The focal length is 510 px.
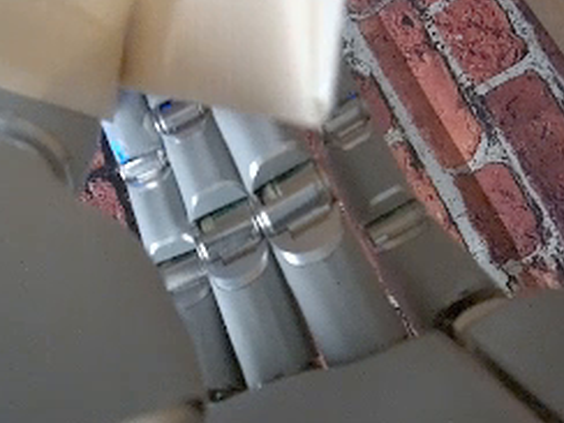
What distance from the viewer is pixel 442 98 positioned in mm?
530

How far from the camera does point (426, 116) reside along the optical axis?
1.722 ft

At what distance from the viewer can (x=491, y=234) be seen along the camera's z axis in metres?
0.484

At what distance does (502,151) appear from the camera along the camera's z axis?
506mm

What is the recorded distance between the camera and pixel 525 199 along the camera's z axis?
19.36 inches

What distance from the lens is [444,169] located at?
50.5cm
